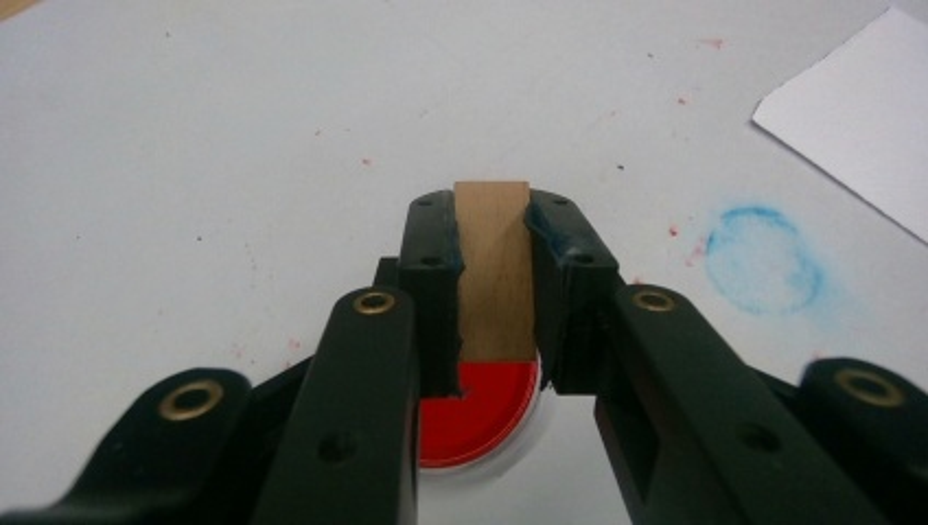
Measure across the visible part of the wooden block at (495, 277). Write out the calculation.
Real span ≈ 3.7 cm
Endpoints: (492, 183), (498, 360)
Apparent span = sqrt((498 - 492)^2 + (360 - 183)^2) = 177 px
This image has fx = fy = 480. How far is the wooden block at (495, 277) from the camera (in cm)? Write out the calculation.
Distance = focal length * real span / apparent span = 480 * 3.7 / 177 = 10.0 cm
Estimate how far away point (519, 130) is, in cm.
22.7
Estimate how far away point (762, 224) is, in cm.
19.9
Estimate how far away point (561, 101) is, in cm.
23.2
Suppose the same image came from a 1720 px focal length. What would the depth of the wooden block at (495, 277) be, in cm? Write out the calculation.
Distance = focal length * real span / apparent span = 1720 * 3.7 / 177 = 36.0 cm
